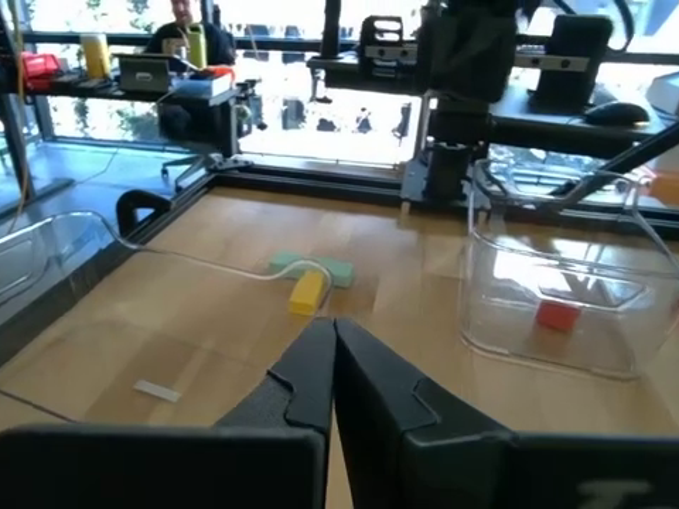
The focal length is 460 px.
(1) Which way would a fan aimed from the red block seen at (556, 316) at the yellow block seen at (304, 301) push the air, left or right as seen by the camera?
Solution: left
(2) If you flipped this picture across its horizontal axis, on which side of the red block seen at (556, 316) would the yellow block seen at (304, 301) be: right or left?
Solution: left
